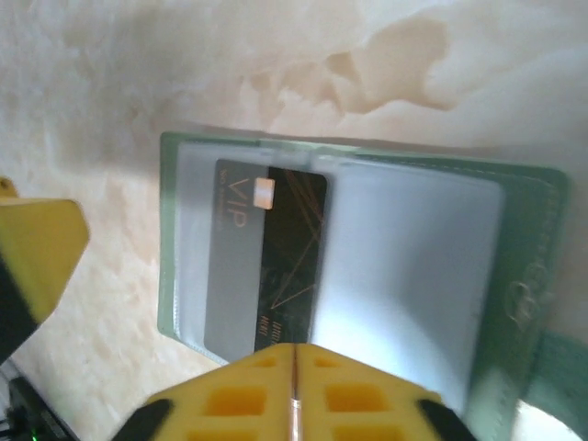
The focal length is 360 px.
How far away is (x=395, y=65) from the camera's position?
0.111 m

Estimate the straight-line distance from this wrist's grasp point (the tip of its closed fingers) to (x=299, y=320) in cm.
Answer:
4.1

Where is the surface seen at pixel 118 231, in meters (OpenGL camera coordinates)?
(-0.109, -0.004, -0.224)

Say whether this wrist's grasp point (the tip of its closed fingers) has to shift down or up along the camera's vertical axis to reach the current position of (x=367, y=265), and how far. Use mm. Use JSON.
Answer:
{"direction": "up", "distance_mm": 22}

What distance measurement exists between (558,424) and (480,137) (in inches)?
3.10

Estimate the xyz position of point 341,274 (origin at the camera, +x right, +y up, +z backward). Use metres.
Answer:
(0.016, -0.017, -0.124)

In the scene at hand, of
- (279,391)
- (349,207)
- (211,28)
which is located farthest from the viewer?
(211,28)

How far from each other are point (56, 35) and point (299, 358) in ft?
0.946

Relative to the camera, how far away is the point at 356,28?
11.7 centimetres

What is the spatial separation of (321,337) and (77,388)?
261mm

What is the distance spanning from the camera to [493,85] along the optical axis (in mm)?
95

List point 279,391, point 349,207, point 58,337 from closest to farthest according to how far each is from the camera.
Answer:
point 279,391 → point 349,207 → point 58,337

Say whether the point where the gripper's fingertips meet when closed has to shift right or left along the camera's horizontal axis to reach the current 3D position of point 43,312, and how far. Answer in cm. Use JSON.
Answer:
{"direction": "left", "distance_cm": 7.1}

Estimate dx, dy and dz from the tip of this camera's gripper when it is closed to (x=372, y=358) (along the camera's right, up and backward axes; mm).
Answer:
(26, -10, -29)

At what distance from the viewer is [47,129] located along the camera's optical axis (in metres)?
0.276

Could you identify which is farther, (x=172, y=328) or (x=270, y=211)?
(x=172, y=328)

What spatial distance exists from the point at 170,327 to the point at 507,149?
0.173m

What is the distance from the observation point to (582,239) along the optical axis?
8.7 cm

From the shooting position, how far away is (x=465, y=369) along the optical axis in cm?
10.7

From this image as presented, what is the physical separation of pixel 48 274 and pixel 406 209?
108 millimetres

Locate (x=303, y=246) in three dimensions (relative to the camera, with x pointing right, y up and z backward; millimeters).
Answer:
(3, -8, -130)

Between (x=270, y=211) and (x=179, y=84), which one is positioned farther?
(x=179, y=84)

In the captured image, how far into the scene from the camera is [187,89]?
0.171 m

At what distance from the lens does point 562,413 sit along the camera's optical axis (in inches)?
3.68

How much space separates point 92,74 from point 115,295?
141mm

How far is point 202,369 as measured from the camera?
18.6 centimetres
